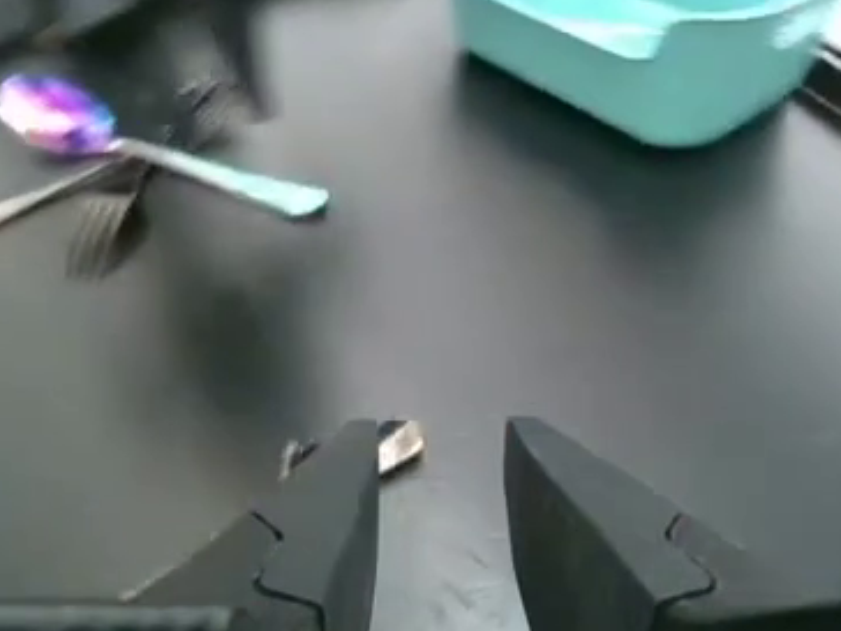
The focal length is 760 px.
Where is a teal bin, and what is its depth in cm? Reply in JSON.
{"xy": [648, 5], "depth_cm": 47.2}
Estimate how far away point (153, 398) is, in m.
0.30
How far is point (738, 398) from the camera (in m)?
0.28
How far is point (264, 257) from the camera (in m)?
0.35
